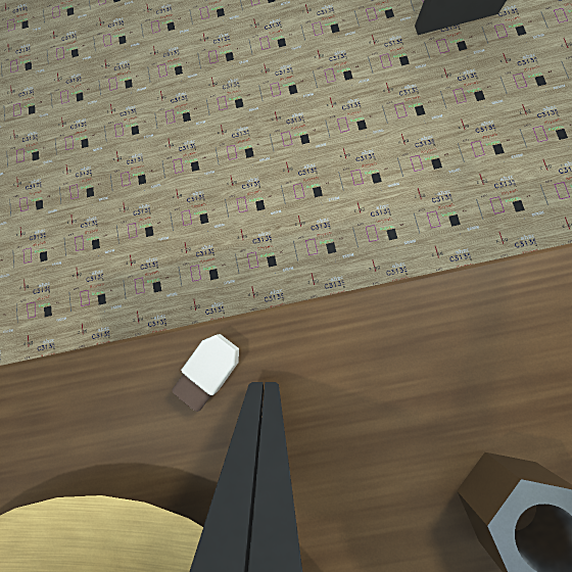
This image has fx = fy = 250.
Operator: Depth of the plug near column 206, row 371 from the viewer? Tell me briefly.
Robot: About 12.2 cm.
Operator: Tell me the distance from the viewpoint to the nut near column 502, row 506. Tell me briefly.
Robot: Approximately 9.8 cm.
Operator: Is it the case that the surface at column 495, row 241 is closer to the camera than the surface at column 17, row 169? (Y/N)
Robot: Y.
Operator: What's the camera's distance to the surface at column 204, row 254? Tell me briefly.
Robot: 84.8 cm.
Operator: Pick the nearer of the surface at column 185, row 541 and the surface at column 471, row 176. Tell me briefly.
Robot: That would be the surface at column 185, row 541.
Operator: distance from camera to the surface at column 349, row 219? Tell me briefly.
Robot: Looks like 82.4 cm.
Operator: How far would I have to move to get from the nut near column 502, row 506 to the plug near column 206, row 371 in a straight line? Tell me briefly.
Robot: They're about 13.2 cm apart.
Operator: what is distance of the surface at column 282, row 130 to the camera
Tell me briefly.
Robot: Somewhere near 88.1 cm.
